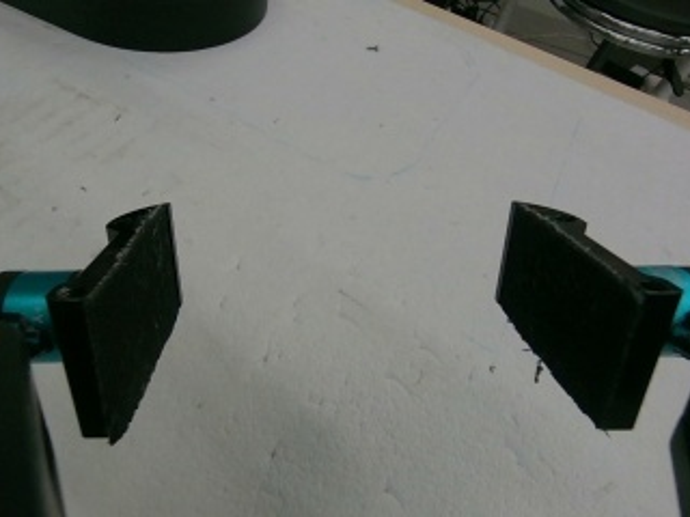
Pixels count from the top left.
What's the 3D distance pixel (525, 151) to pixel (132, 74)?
Roughly 22.7 cm.

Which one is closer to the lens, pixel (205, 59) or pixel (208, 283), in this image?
Looks like pixel (208, 283).

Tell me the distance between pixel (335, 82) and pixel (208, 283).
roughly 16.3 cm

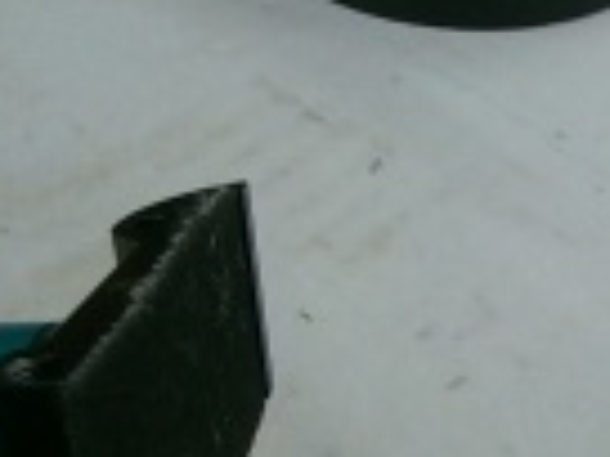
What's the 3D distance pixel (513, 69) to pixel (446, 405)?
Roughly 12.0 cm.

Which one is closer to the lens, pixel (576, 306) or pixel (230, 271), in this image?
Looks like pixel (230, 271).

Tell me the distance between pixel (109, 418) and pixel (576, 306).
roughly 15.5 cm

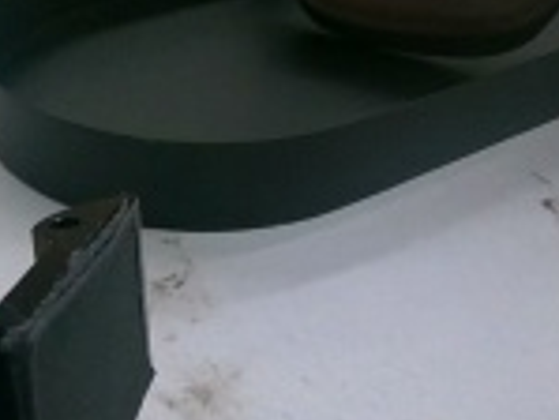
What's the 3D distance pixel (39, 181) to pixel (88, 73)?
Roughly 7.0 cm.

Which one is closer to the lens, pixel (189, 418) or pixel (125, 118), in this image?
Looks like pixel (189, 418).

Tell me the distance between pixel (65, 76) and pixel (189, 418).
roughly 15.4 cm

